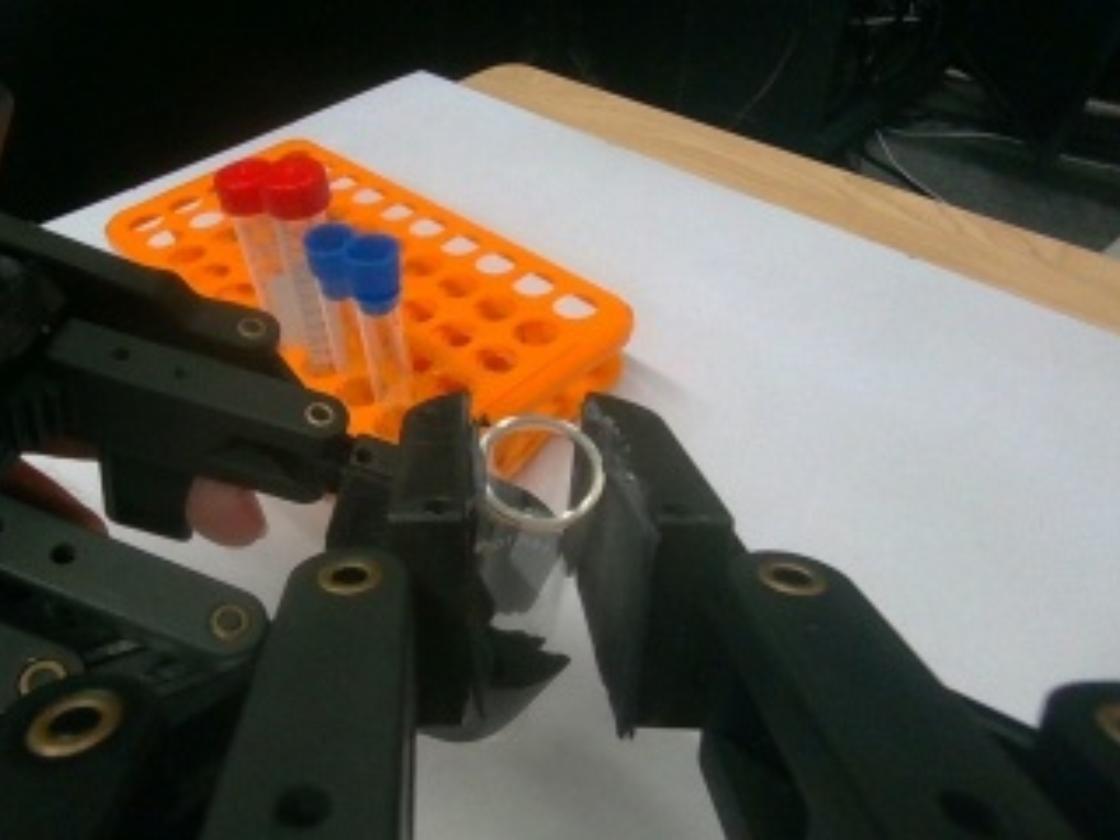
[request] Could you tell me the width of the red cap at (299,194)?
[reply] 20 millimeters
